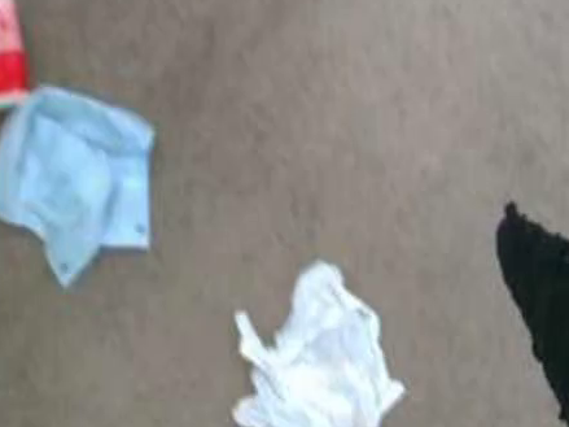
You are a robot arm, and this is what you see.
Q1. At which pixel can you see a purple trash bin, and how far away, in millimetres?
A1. The camera can't see the purple trash bin from here.

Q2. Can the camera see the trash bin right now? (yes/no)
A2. no

